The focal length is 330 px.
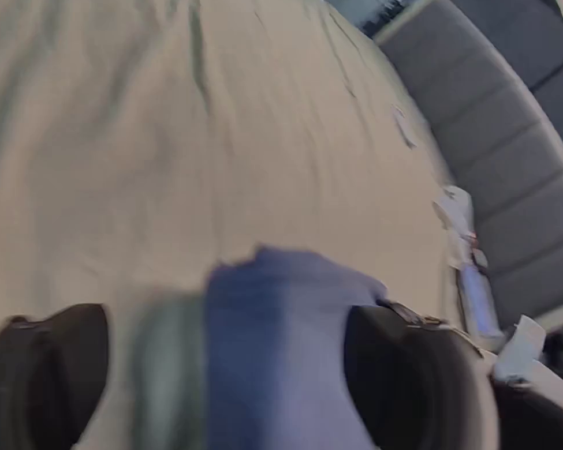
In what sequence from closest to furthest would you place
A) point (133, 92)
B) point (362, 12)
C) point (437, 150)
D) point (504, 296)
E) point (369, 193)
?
1. point (133, 92)
2. point (369, 193)
3. point (504, 296)
4. point (437, 150)
5. point (362, 12)

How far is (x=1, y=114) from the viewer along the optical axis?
0.14 metres

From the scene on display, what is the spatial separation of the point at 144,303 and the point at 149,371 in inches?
1.56

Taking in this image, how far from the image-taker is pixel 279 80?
16.13 inches

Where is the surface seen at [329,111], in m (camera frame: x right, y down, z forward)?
(0.077, -0.170, 0.481)

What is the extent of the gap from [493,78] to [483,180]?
32.1 centimetres

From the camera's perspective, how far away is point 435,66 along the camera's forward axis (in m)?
0.97

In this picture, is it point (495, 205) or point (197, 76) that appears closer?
point (197, 76)

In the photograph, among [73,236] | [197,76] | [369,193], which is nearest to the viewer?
[73,236]

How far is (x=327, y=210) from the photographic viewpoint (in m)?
0.36

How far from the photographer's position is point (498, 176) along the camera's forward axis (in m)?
0.81

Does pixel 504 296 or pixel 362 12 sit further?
pixel 362 12

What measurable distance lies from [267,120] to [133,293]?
0.791 feet

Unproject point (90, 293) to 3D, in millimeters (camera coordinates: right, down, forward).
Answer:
(-100, 41, 156)

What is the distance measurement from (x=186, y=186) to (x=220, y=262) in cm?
6.0

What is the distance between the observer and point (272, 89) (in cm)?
38.5

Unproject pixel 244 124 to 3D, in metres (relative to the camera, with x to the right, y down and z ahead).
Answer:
(-0.036, -0.099, 0.314)

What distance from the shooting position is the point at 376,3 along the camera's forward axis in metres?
2.39

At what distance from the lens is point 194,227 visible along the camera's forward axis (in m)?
0.22

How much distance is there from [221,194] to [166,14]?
0.23 m

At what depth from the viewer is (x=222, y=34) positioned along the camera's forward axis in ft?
1.19

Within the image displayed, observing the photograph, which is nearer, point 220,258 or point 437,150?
point 220,258

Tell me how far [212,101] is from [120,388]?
0.828ft
